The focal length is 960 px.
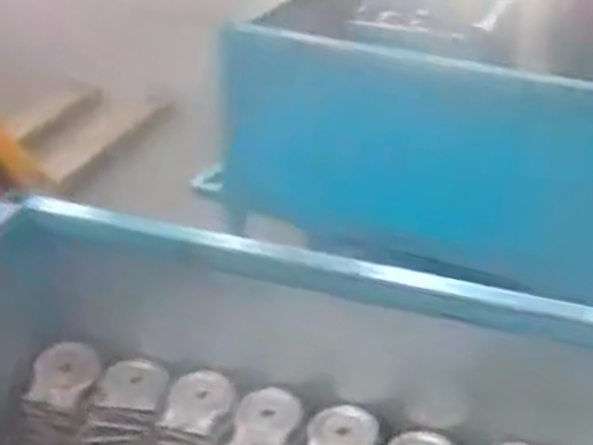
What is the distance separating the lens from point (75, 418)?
4.541 ft

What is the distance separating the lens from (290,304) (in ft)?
5.140

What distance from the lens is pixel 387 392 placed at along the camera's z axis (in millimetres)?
1529

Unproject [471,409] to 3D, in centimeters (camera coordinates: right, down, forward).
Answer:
(26.7, 28.6, 144.7)

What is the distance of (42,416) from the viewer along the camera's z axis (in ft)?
4.427

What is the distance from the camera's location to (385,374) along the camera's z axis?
5.027ft

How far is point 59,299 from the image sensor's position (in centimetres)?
135.5

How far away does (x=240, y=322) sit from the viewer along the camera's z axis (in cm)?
155.0

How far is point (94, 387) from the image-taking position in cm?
140.4

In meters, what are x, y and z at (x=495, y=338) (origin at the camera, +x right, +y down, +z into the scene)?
(0.306, 0.179, 1.462)

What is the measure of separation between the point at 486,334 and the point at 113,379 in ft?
1.875

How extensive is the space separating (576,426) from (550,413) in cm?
4.3

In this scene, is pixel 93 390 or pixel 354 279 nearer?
pixel 93 390

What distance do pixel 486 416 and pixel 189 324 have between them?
48.2 centimetres

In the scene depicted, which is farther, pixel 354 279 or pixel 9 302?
pixel 354 279

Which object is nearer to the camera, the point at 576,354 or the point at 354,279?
the point at 576,354

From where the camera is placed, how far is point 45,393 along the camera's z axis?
1355 millimetres

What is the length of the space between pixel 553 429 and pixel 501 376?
0.116 m

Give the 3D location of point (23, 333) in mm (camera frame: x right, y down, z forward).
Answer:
(-376, 153, 1313)

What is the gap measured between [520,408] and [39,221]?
0.742m

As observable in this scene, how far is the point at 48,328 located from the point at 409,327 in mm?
564
